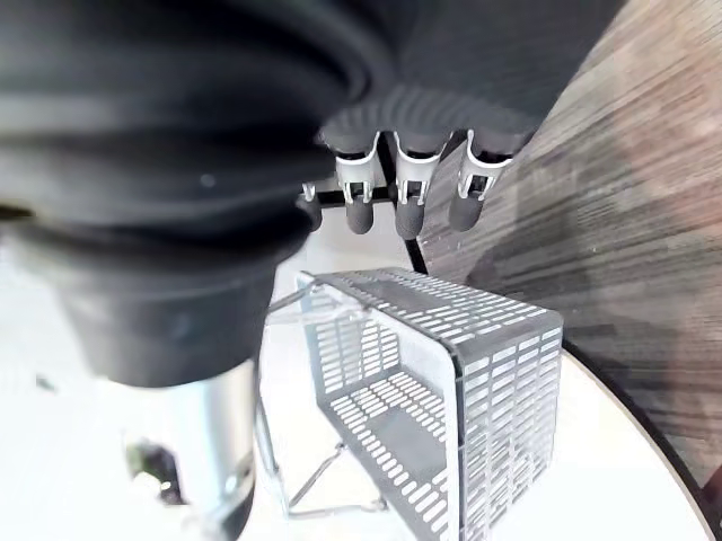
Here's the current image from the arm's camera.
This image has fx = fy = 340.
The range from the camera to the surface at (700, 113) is 43.9 centimetres.
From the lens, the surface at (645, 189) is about 51.2 centimetres away.
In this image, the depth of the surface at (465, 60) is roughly 6.5 centimetres.
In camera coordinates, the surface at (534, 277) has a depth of 70.6 centimetres.
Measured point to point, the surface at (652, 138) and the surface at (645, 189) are 7.4 centimetres apart.
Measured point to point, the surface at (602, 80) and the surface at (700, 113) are 14.7 centimetres apart.
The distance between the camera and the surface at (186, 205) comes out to 5.4 centimetres.
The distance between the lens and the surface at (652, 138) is 49.1 centimetres.
